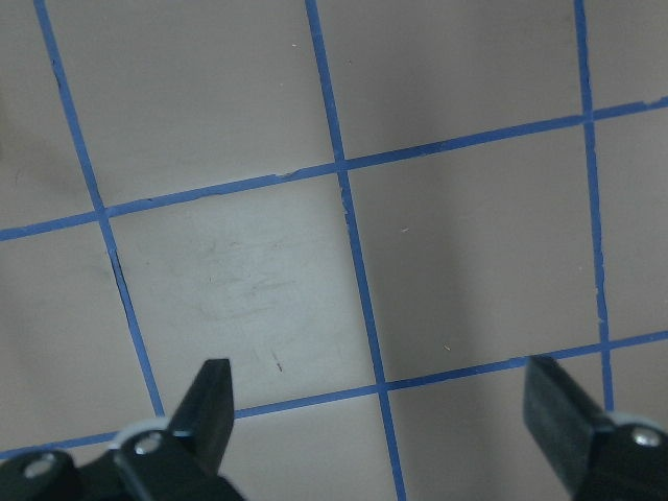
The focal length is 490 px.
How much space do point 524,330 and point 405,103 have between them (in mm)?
263

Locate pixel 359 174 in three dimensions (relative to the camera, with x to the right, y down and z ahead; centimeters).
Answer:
(1.6, -7.2, 47.3)

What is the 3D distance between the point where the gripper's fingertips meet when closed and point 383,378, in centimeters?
37.8

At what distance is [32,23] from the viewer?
43.8cm

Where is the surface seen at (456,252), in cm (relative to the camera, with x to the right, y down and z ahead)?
(11.5, 0.3, 49.2)

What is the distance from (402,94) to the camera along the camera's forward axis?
45.7cm

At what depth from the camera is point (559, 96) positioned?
18.07 inches

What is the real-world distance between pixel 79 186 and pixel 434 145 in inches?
13.56

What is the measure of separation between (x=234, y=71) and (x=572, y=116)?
0.321 m

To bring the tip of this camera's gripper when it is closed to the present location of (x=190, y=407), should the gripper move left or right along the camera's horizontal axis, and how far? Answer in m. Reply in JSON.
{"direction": "left", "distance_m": 0.047}

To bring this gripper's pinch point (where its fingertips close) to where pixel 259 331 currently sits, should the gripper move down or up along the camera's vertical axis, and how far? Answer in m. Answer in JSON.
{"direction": "down", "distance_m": 0.047}

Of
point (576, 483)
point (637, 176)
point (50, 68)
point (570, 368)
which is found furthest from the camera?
point (570, 368)

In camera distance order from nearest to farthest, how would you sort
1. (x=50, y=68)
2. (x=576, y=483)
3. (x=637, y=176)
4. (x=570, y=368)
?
1. (x=576, y=483)
2. (x=50, y=68)
3. (x=637, y=176)
4. (x=570, y=368)

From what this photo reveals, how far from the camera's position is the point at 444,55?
17.69 inches

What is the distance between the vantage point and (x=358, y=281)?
1.632 feet

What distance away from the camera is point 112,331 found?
505mm

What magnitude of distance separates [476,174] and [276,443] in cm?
35.7

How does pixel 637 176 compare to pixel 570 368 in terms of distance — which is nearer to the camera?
pixel 637 176

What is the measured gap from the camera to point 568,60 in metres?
0.452

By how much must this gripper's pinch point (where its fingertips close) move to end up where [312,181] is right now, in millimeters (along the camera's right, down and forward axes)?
(-41, -104, 314)

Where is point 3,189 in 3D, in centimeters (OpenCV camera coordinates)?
(-32.8, -5.8, 47.1)

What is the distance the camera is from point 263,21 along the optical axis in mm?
441

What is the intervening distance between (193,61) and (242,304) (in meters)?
0.238

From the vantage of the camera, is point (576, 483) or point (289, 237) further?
point (289, 237)

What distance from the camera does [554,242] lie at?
49.1 cm

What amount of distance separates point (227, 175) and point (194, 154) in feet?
0.117
